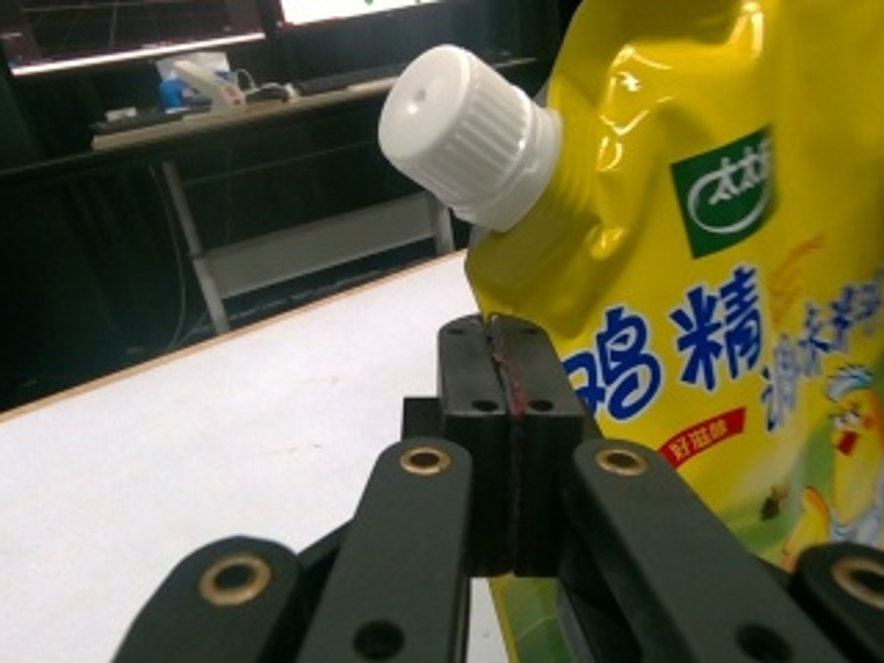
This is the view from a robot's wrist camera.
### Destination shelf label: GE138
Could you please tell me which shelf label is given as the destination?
The destination shelf label is GE138.

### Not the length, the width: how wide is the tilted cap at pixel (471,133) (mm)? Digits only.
21

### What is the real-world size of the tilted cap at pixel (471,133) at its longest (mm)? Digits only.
33

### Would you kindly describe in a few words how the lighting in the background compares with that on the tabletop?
Dim background, brightly lit tabletop.

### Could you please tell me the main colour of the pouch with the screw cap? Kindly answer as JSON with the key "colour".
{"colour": "yellow"}

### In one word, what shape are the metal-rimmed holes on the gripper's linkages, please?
Round

